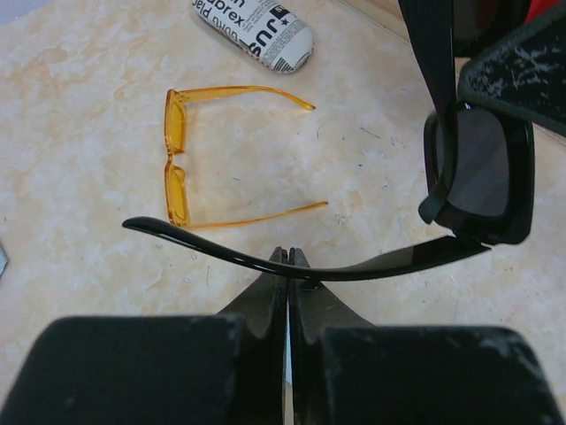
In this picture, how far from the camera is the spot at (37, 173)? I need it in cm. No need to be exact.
38 centimetres.
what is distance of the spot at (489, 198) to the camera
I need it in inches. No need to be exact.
6 inches.
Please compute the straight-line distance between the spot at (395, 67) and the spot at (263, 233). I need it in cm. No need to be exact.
24 centimetres.
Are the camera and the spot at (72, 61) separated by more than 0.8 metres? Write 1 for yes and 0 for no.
0
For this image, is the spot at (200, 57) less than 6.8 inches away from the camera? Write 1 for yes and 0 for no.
0
